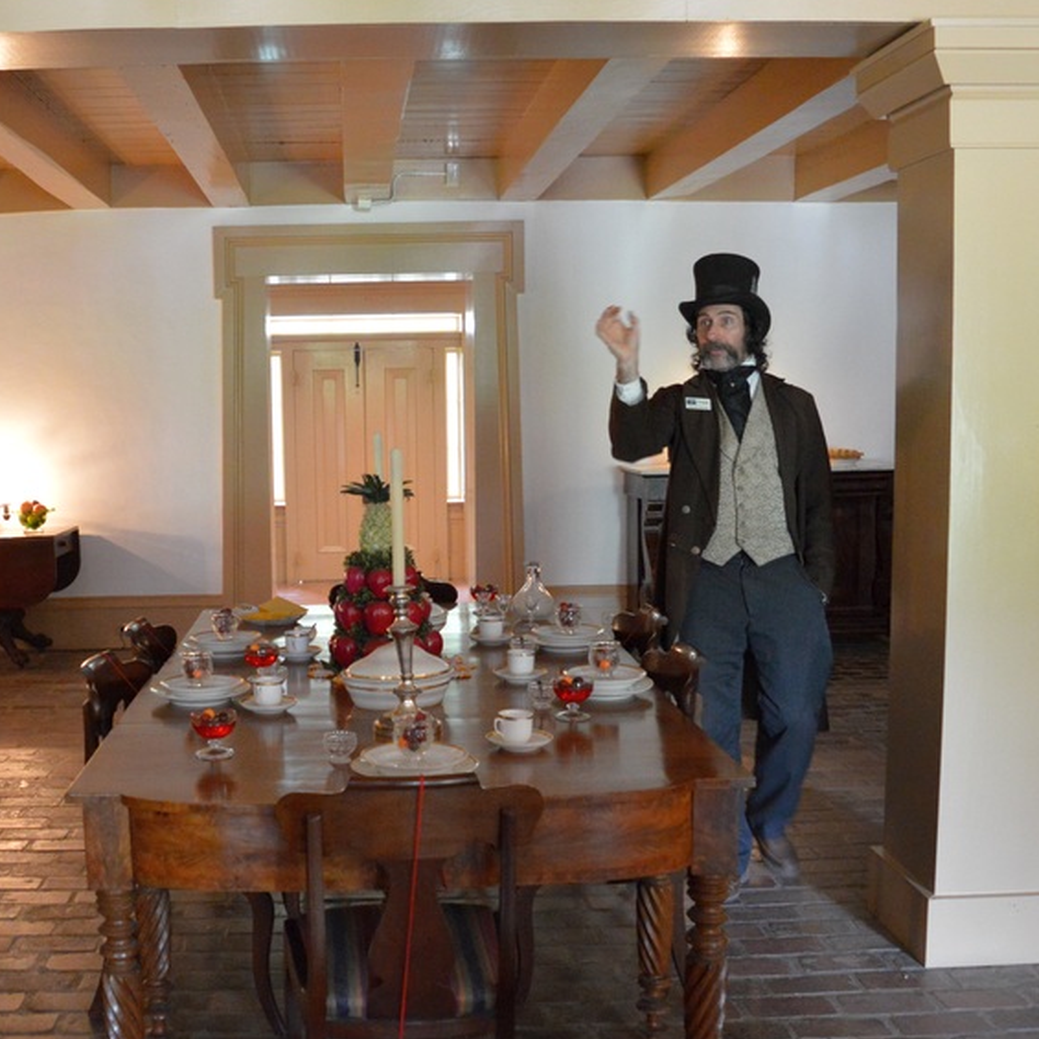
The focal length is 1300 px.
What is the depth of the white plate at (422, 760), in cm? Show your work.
Opposite edges: (351, 762), (478, 760)
True size ≈ 23.9 cm
Apparent size = √((478 - 351)² + (762 - 760)²) = 127 px
Depth = focal length · true size / apparent size = 1300 · 23.9 / 127 = 244.6 cm
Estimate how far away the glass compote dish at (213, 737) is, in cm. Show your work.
Opposite edges: (213, 708), (213, 761)
True size ≈ 10.7 cm
Apparent size = 761 - 708 = 53 px
Depth = focal length · true size / apparent size = 1300 · 10.7 / 53 = 262.5 cm
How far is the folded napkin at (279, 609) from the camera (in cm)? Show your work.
Opposite edges: (245, 613), (306, 613)
True size ≈ 20.1 cm
Apparent size = 306 - 245 = 61 px
Depth = focal length · true size / apparent size = 1300 · 20.1 / 61 = 428.4 cm
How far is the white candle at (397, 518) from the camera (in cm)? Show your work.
Opposite edges: (396, 449), (399, 589)
True size ≈ 29.8 cm
Apparent size = √((399 - 396)² + (589 - 449)²) = 140 px
Depth = focal length · true size / apparent size = 1300 · 29.8 / 140 = 276.7 cm
